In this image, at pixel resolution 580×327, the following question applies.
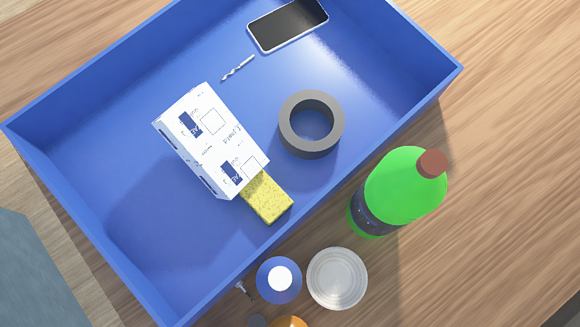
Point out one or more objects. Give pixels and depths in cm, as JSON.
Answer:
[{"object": "sponge", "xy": [266, 198], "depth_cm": 75.5}, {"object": "bottle", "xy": [279, 280], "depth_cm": 57.5}, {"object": "phone", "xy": [287, 24], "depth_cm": 87.3}]

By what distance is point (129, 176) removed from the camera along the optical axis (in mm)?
786

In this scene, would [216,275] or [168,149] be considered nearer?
[216,275]

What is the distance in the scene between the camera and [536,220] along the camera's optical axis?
0.799 m

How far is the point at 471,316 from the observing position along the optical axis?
0.750m

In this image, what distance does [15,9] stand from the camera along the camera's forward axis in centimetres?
176.7

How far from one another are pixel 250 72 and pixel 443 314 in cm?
53.3

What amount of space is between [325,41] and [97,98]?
1.389 ft

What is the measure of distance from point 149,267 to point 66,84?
31.3 centimetres

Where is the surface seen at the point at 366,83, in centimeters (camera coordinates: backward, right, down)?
(-85.5, 14.1, -14.8)

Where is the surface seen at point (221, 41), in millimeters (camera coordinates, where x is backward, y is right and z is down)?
(-866, -130, -229)

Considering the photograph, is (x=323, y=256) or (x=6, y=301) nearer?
(x=323, y=256)

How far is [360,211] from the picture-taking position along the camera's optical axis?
68.3 cm

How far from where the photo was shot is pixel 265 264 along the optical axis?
2.057ft

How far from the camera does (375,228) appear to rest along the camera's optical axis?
0.686 m

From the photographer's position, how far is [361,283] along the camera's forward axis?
73.7cm

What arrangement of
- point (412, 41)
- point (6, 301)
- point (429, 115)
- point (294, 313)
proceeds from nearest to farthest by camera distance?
point (294, 313)
point (412, 41)
point (429, 115)
point (6, 301)

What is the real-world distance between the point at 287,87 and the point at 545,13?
542 millimetres
